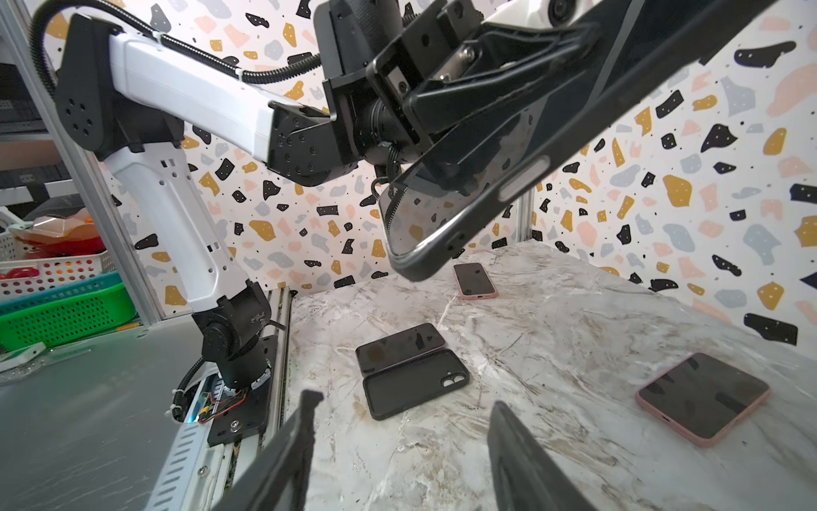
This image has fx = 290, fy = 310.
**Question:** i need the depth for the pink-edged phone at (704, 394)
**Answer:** ~35.1 cm

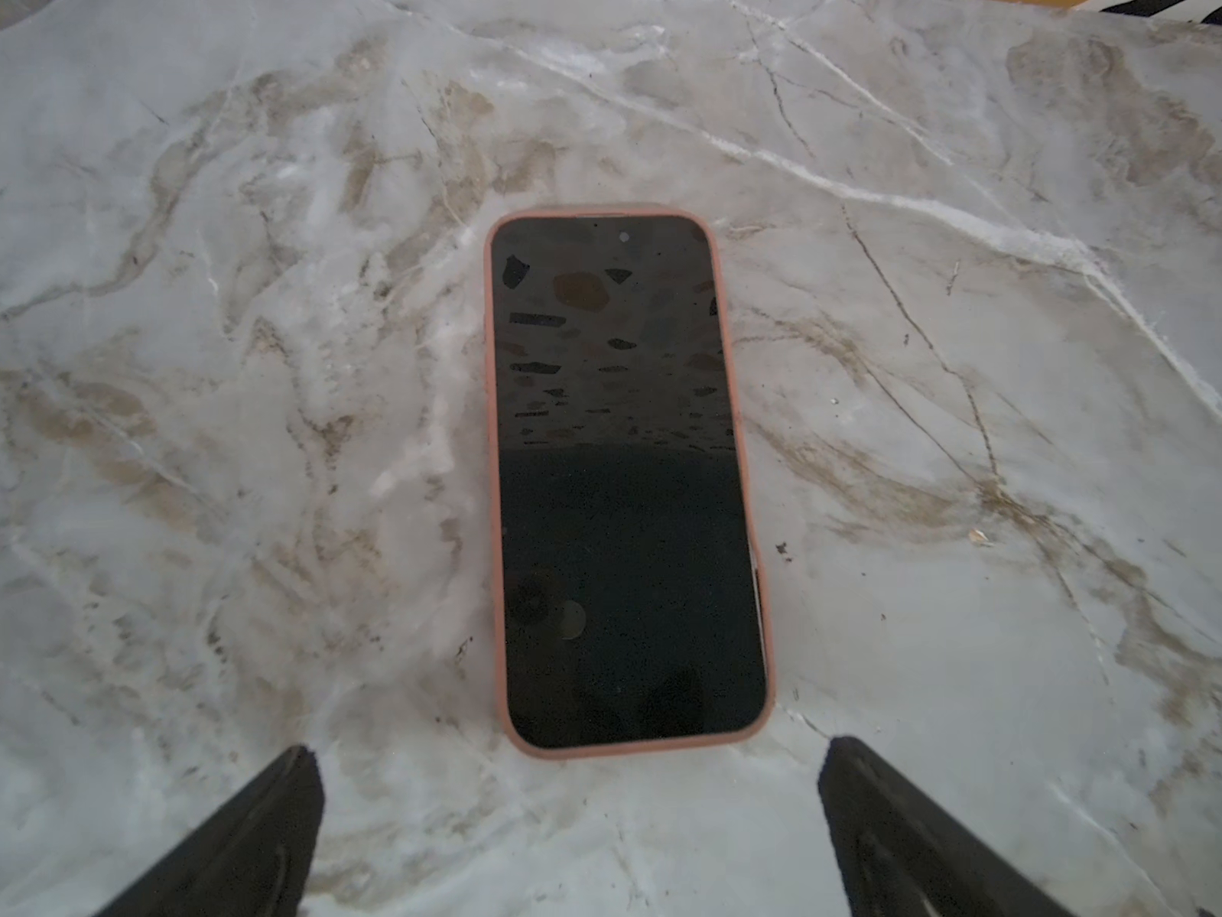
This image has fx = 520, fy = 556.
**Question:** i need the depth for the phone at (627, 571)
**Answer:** ~14.4 cm

